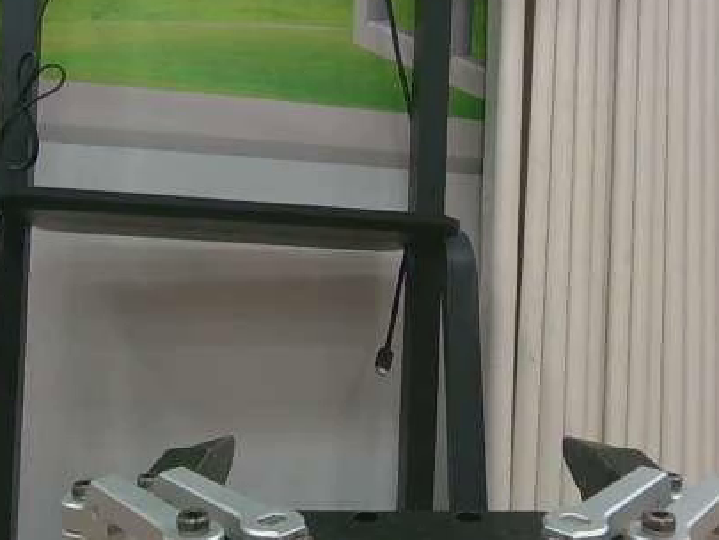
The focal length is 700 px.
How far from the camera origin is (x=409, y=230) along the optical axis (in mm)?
773

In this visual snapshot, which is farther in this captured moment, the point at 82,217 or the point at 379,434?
the point at 379,434

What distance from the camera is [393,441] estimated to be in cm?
104.9

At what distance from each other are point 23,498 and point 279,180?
0.566m

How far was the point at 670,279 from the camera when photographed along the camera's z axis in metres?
0.987

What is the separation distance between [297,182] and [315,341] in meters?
0.238

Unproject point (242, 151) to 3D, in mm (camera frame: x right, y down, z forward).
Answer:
(-169, -170, 1013)

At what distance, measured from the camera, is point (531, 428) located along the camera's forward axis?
3.069 ft

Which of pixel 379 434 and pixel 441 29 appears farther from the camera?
pixel 379 434

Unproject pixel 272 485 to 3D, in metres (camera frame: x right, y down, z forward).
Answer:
(-0.127, 0.317, 1.008)

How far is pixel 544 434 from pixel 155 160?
0.662m

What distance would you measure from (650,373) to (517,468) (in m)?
0.237

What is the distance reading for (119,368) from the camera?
96.9 centimetres

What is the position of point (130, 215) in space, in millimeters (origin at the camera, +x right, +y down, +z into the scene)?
(-231, -54, 703)

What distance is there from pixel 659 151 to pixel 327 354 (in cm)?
56.3

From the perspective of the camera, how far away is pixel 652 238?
38.75 inches

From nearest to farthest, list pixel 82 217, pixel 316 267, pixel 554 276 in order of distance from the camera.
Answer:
pixel 82 217 < pixel 554 276 < pixel 316 267

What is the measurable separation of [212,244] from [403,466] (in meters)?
0.412

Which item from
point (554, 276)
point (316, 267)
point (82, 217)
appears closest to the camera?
point (82, 217)

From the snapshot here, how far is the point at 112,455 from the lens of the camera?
963 millimetres

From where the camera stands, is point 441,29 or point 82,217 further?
point 441,29

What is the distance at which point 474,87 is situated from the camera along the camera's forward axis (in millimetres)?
1089

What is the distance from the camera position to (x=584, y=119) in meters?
0.970
